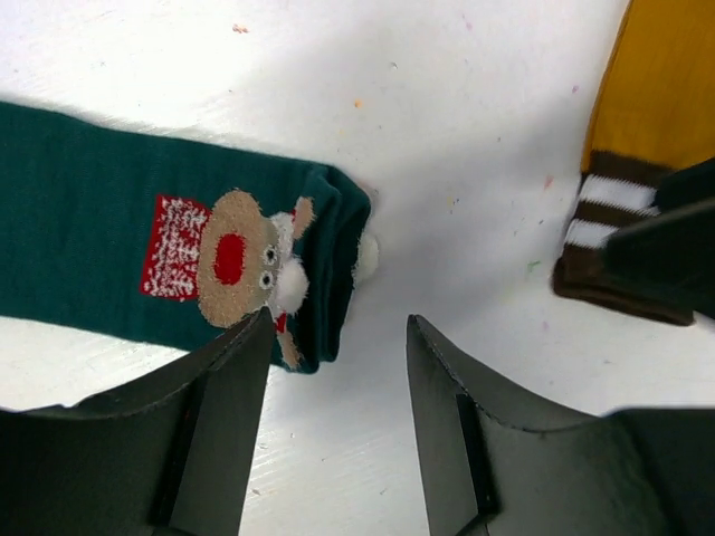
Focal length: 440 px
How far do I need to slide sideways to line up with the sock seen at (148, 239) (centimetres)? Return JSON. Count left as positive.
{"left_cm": 7.8}
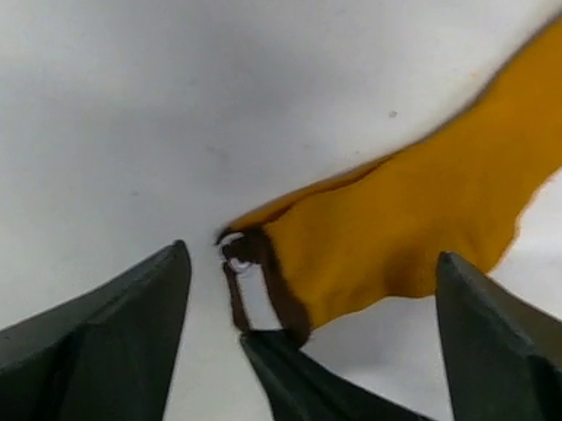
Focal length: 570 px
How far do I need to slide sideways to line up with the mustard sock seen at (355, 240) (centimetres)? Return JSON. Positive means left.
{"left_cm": -1.4}
